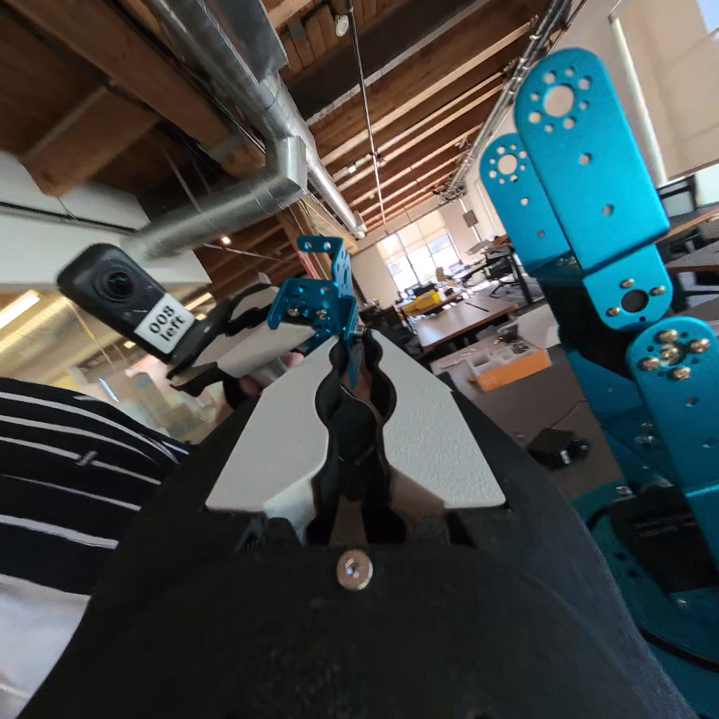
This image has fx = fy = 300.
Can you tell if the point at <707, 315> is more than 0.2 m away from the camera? yep
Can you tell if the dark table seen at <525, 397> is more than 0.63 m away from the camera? nope
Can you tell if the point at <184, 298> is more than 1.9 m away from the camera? yep
